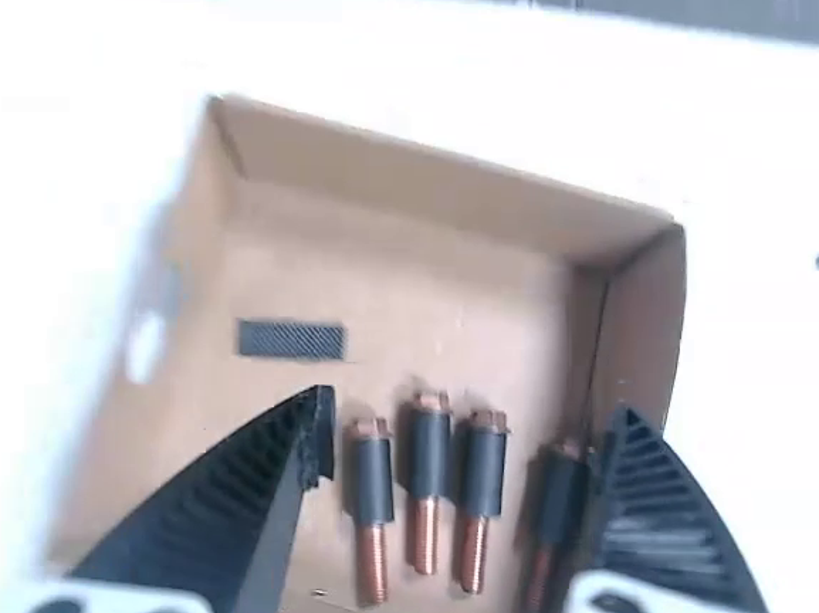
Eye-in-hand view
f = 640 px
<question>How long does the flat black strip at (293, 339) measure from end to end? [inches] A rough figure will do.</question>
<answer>2 in</answer>
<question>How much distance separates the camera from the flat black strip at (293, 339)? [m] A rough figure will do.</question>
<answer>0.30 m</answer>
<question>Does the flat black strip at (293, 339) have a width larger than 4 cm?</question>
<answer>No</answer>
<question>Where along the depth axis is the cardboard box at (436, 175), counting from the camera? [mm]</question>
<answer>268 mm</answer>
